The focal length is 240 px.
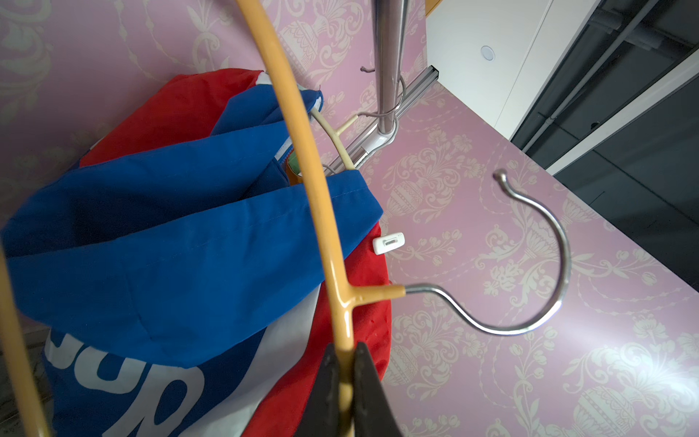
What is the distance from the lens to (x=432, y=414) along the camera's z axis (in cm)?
56.7

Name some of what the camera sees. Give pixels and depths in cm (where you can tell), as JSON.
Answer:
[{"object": "orange hanger", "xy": [303, 125]}, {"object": "white clothespin", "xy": [389, 242], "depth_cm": 22.8}]

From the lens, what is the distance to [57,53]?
0.786 feet

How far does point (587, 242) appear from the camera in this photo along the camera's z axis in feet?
1.716

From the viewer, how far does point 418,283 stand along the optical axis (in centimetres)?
61.8

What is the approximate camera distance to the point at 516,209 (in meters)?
0.574

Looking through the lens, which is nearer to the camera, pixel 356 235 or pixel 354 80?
pixel 356 235

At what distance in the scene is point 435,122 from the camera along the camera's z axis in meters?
0.661

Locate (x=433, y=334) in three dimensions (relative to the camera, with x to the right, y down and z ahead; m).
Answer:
(0.207, 0.269, 0.590)

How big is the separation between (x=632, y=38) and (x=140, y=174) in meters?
2.304

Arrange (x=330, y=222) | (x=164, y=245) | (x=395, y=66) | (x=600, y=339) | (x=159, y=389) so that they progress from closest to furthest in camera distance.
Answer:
(x=330, y=222) < (x=164, y=245) < (x=395, y=66) < (x=159, y=389) < (x=600, y=339)

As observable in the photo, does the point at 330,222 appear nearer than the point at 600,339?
Yes

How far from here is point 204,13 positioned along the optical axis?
0.948 ft

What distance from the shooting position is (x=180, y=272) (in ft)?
0.533

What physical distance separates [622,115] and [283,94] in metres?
2.287

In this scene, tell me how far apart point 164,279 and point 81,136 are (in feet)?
0.918

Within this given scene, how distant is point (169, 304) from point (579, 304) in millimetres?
707

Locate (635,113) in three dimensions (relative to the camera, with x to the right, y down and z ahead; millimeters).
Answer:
(1690, -558, 1434)
